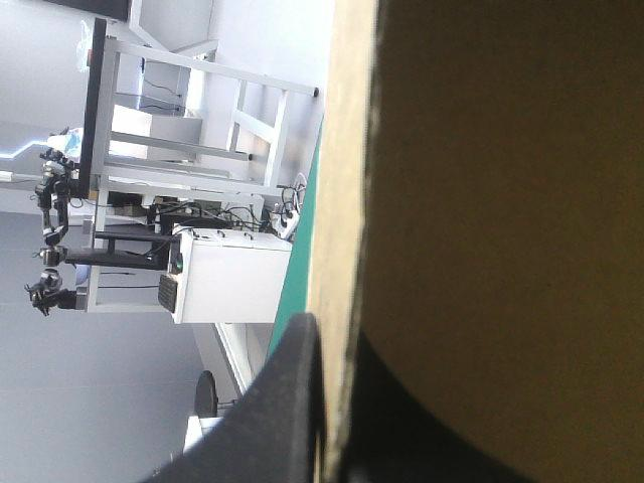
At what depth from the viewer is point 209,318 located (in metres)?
2.35

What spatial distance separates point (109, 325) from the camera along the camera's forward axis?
3.35 m

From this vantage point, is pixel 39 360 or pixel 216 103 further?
pixel 216 103

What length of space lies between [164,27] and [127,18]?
0.27m

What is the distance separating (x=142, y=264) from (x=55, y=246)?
0.51m

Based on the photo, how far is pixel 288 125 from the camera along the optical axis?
2819 mm

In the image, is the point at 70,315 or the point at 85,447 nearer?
the point at 85,447

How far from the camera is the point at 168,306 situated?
7.811ft

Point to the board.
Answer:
(342,150)

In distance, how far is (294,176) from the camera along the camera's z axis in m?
2.69

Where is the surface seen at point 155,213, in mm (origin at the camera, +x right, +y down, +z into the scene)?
(-955, -18, 2933)

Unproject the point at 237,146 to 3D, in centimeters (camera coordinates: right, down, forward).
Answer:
(-57.2, -50.5, 355.1)

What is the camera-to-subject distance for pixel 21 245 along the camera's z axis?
389.6 centimetres

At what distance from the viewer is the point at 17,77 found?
373.7 cm

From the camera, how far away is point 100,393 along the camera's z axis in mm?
2792

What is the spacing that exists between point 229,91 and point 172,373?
6.425 ft

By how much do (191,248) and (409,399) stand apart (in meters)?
2.26
